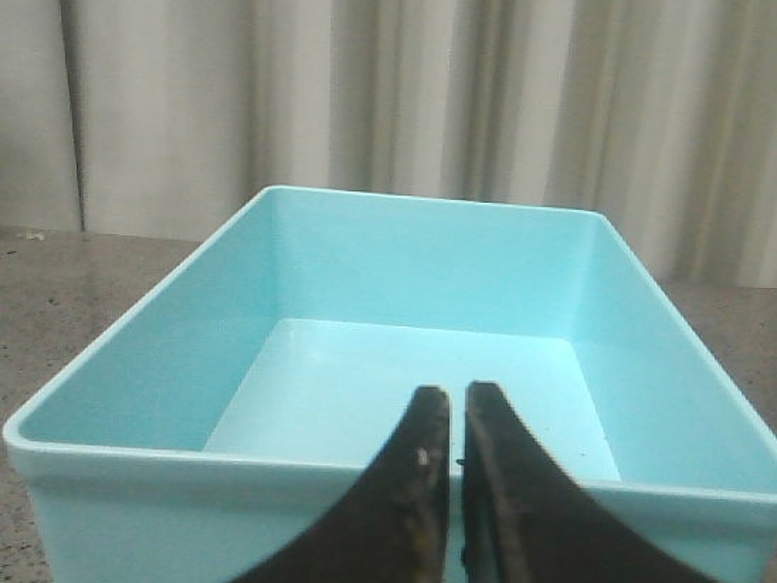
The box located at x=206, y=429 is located 292 mm from the end effector's fingertips.
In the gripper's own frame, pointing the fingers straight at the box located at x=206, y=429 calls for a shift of 128 mm left and 137 mm down.
